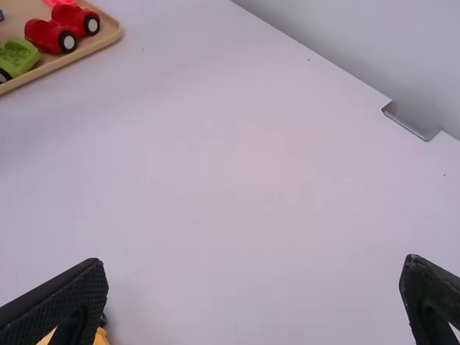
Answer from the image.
Determine the displacement, expressed in the gripper frame, that brings the fingertips to the dark wheel at (4, 75). I need it in mm. Digits only. Positive means right and up and forward.
=> [-298, 7, 301]
